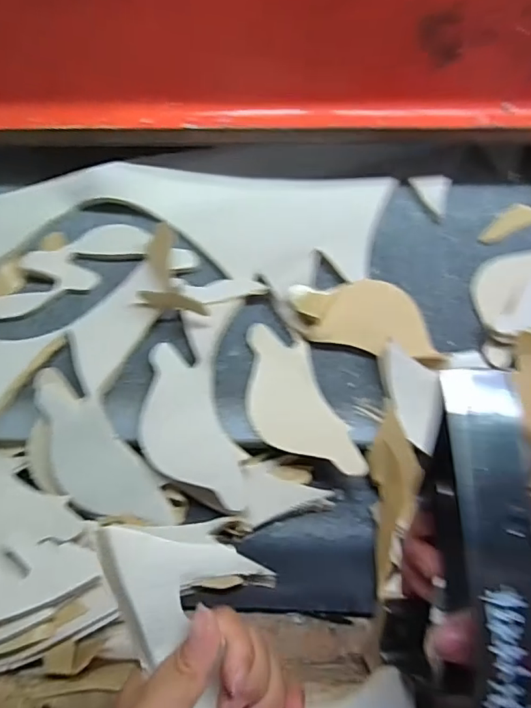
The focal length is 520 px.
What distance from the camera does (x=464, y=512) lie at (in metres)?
0.239

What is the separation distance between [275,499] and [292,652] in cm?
12.2

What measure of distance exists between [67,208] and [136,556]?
41.8 centimetres

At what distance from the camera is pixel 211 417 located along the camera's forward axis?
480mm

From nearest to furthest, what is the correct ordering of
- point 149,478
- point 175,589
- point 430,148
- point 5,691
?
point 175,589, point 5,691, point 149,478, point 430,148

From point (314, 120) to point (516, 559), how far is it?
1.424 ft

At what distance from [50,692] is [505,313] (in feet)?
1.668

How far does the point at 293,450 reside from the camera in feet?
1.549

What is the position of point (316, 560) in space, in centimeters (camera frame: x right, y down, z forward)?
(4.5, 18.3, 46.2)

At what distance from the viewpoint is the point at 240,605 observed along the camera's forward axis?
43.7 centimetres

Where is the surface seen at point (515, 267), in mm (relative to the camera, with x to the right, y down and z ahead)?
(254, -88, 531)

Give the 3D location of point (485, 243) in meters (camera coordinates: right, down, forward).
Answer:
(0.232, -0.116, 0.549)

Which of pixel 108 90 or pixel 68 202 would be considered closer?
pixel 68 202

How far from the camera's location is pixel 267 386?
498 millimetres

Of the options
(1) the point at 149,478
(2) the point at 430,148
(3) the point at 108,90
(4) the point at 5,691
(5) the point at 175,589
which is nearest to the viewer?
(5) the point at 175,589

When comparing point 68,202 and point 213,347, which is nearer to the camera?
point 213,347

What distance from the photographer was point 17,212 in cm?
55.8

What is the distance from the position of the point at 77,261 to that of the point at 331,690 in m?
0.453

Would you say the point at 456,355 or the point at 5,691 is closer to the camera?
the point at 5,691

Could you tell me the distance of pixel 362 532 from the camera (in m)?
0.476

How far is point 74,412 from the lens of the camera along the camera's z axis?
46.6 cm

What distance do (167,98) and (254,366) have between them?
45.3 centimetres

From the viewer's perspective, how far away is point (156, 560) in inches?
11.12
